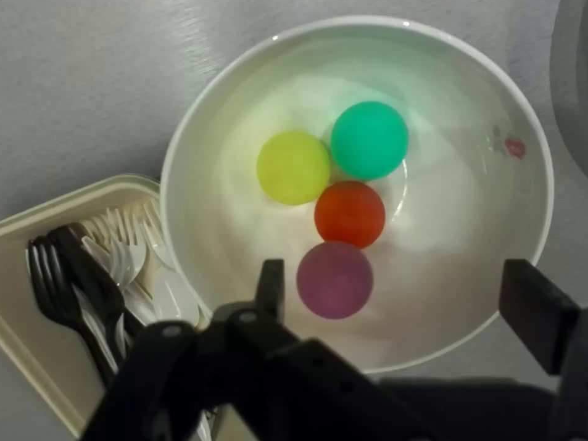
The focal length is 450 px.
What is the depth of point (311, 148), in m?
0.243
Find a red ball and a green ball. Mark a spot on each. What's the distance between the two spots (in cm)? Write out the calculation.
Red ball: at (350, 214), depth ≈ 24.2 cm
Green ball: at (369, 139), depth ≈ 22.8 cm
Gap in the image plane ≈ 3.8 cm
Depth gap = 24.2 - 22.8 = 1.4 cm
Straight-line distance = √(gap in the image plane² + depth gap²) = √(3.8² + 1.4²) = 4.0 cm
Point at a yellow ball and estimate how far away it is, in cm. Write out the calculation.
Position in the image: (294, 168)
Edge pixels: (256, 168), (330, 168)
Size in pixels = 330 - 256 = 74 px
True size ≈ 4.0 cm
Depth = focal length · true size / size in pixels = 450 · 4.0 / 74 = 24.3 cm
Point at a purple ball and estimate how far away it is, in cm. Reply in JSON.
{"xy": [334, 280], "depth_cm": 22.2}
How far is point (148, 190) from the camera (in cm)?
23.2
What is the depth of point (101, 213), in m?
0.282
